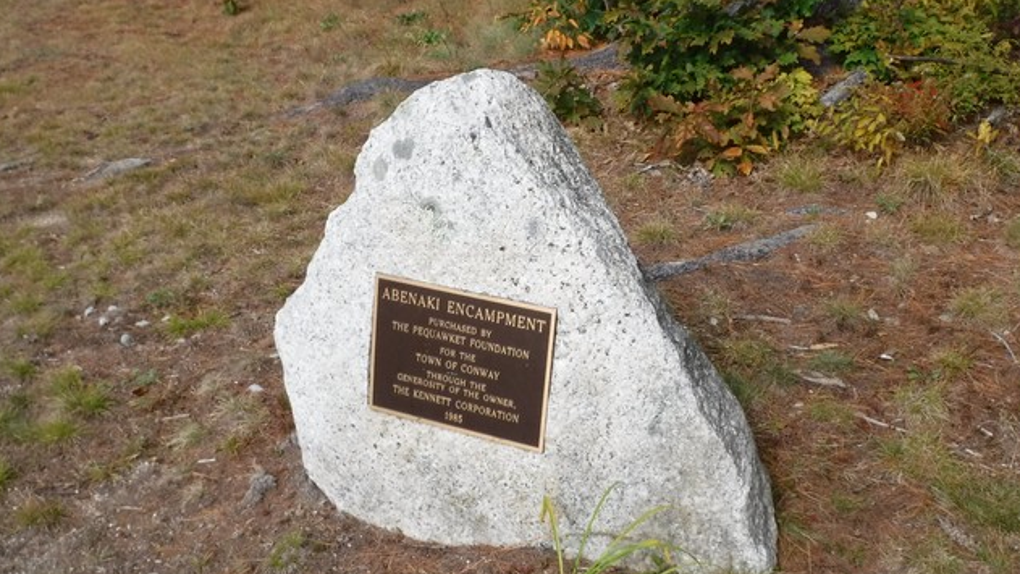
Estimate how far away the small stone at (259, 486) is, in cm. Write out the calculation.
Opposite edges: (242, 502), (273, 475)
Physical size ≈ 15.3 cm
Size in pixels = √((273 − 242)² + (502 − 475)²) = 41 px
Focal length ≈ 910 px
Distance from the camera = focal length × physical size / size in pixels = 910 × 15.3 / 41 = 339.6 cm
